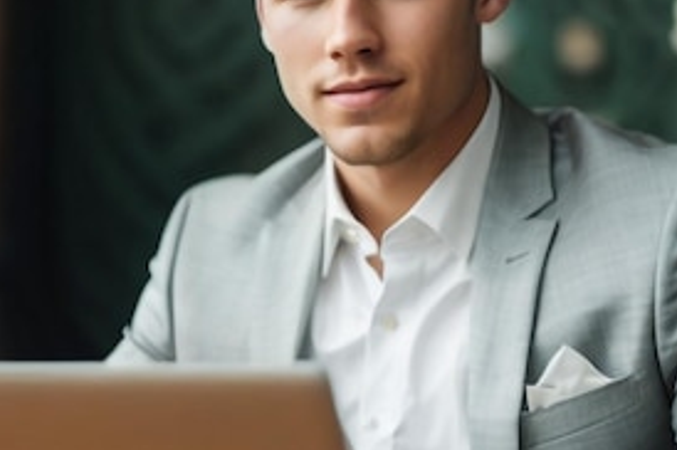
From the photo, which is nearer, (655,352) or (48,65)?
(655,352)

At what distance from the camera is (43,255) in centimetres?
702

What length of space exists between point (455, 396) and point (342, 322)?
0.16 metres

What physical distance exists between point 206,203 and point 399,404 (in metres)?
0.35

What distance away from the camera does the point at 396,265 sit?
230 centimetres

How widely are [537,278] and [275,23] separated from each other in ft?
1.12

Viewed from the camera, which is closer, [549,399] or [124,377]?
[124,377]

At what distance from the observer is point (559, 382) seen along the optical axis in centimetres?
211

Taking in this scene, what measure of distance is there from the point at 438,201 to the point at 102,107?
4.78 meters

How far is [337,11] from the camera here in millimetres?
2123

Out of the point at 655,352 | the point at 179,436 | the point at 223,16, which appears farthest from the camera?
the point at 223,16

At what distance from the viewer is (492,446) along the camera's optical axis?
2078 mm

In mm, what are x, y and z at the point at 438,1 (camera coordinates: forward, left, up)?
(2173, -93, 209)

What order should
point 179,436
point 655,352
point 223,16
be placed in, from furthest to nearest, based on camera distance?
point 223,16
point 655,352
point 179,436

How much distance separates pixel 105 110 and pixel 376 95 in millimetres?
4893

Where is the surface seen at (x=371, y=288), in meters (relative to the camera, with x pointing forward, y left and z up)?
(2.33, -0.03, -0.06)

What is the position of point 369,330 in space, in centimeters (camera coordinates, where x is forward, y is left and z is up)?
(228, -3, -10)

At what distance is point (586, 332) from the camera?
212 cm

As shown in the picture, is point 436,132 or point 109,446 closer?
point 109,446

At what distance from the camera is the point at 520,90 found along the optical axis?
628 cm

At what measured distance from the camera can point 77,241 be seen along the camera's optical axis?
7026 mm

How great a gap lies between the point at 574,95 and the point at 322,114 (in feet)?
13.5

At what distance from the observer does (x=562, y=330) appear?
212 centimetres
